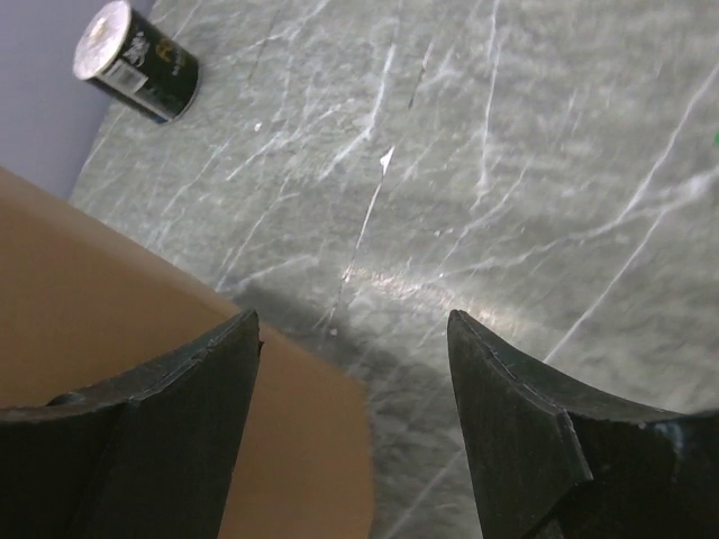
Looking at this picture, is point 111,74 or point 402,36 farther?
point 111,74

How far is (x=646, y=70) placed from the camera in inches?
12.43

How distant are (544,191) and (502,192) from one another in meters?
0.03

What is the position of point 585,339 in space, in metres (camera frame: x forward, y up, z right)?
(0.291, -0.048, 0.145)

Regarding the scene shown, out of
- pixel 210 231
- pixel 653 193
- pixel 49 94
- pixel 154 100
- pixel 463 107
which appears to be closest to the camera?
pixel 653 193

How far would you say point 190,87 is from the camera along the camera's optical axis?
552 mm

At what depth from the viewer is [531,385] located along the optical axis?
84 millimetres

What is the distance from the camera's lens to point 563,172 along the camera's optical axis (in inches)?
12.81

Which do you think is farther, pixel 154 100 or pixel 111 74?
pixel 154 100

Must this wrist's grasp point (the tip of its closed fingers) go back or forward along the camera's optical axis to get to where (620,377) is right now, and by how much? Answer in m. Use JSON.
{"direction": "forward", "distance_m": 0.128}

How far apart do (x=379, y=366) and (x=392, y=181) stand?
0.16 m

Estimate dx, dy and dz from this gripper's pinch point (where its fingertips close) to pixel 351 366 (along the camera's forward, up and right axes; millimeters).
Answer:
(216, -64, -8)

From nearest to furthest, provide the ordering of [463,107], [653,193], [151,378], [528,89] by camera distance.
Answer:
[151,378]
[653,193]
[528,89]
[463,107]

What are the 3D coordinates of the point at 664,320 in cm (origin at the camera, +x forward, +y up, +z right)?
(27.4, -3.3, 18.6)

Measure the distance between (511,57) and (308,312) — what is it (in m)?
0.28

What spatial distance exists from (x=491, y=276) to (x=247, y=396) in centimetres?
23.8

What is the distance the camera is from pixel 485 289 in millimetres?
330

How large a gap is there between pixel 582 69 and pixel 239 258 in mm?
350

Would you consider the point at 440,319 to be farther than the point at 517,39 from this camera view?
No

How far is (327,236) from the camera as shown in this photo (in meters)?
0.41

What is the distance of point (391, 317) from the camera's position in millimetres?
360

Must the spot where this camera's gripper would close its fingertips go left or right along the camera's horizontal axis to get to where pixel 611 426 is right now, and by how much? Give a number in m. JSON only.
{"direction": "right", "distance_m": 0.033}

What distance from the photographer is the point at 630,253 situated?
0.957 ft

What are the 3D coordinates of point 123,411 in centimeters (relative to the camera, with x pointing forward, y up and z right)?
(6.9, -2.3, -3.9)

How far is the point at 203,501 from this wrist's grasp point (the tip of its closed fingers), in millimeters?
69

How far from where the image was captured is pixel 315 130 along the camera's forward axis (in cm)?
45.0

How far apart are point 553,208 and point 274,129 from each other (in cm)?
30.3
